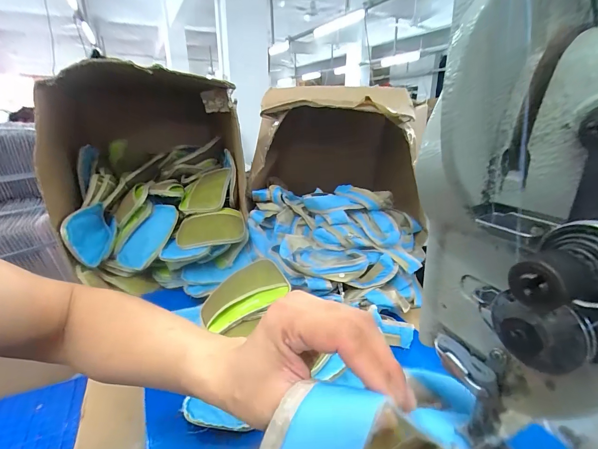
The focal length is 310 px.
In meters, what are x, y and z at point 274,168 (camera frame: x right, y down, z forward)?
(-0.112, -0.257, 1.448)

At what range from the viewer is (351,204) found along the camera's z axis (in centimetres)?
86.4

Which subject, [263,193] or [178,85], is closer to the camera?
[263,193]

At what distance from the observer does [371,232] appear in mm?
835

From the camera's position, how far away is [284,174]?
148.5 centimetres

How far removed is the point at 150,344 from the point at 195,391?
0.209 feet

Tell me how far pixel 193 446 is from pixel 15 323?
12.27 inches

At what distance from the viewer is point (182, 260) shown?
80.6cm

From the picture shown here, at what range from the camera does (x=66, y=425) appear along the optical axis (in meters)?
0.85

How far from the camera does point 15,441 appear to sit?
845 millimetres

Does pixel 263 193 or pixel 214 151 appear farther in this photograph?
pixel 214 151

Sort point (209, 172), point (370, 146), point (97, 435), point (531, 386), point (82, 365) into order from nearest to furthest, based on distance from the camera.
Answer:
1. point (531, 386)
2. point (82, 365)
3. point (97, 435)
4. point (209, 172)
5. point (370, 146)

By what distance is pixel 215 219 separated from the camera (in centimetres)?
88.4

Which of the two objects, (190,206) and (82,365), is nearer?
(82,365)

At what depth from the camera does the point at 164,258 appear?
0.80 meters

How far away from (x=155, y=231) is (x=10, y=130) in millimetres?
631

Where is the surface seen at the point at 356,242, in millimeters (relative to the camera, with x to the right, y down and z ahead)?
(145, 46, 790)

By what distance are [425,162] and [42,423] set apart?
1.20 m

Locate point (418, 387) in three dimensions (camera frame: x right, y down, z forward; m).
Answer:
(0.094, 0.129, 0.247)

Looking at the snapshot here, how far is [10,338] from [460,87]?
0.39 metres

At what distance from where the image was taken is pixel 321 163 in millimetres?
1427

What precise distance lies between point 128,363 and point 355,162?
1.25 metres

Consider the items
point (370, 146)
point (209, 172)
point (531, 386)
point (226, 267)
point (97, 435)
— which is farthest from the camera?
point (370, 146)
